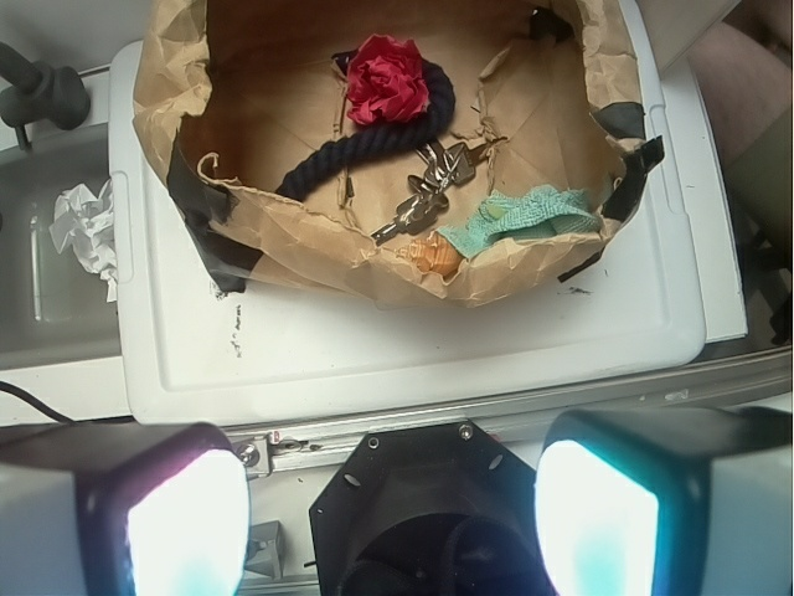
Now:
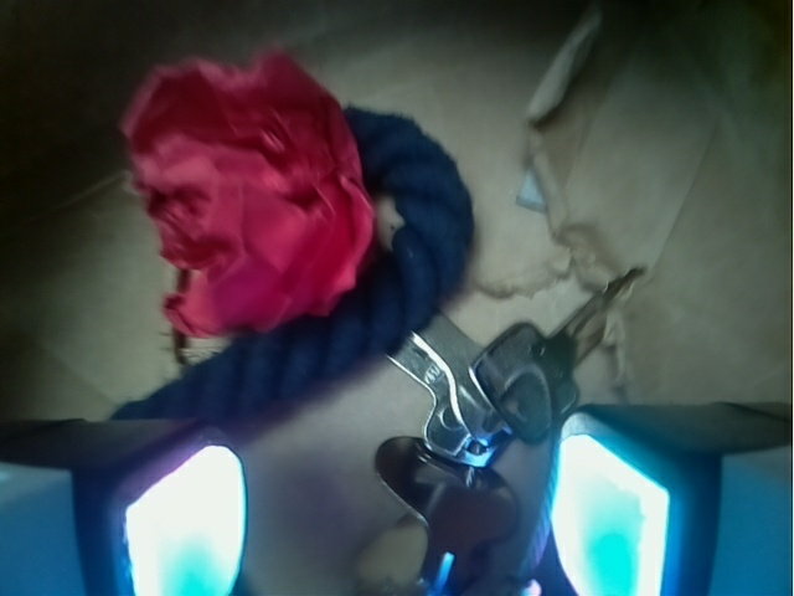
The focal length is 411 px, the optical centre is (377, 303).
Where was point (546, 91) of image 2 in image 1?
[487, 69]
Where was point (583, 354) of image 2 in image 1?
[480, 160]
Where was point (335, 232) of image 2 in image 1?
[417, 95]
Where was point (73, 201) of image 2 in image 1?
[292, 64]
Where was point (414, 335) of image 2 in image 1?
[427, 144]
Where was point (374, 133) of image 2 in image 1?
[427, 69]
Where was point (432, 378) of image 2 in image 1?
[429, 159]
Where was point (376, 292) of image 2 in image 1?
[420, 121]
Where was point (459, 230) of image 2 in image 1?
[449, 108]
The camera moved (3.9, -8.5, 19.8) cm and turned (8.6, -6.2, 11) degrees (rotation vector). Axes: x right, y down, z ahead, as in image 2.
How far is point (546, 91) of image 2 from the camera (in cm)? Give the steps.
Same point in image 1: (487, 69)
Lens distortion: small
Without the rotation = (487, 69) rotated by (-8.6, 6.2, -11) degrees = (486, 120)
Parallax in x = 486 − 546 = -60 px
Pixels from centre = 486 − 377 = 109 px
Depth = (focal length × move right − pixels from centre × move ahead) ÷ parallax = (411 × 3.9 − 109 × 19.8) ÷ (-60) = (1602.9 − 2158.2) ÷ (-60) = -555.3 ÷ (-60) = 9.3 cm
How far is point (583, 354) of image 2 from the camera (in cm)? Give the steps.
Same point in image 1: (480, 160)
Lens distortion: small
Without the rotation = (480, 160) rotated by (-8.6, 6.2, -11) degrees = (500, 202)
Parallax in y = 202 − 354 = -152 px
Pixels from centre = 202 − 303 = -101 px
Depth = (focal length × move down − pixels from centre × move ahead) ÷ parallax = (411 × (-8.5) − (-101) × 19.8) ÷ (-152) = (-3493.5 − (-1999.8)) ÷ (-152) = -1493.7 ÷ (-152) = 9.8 cm
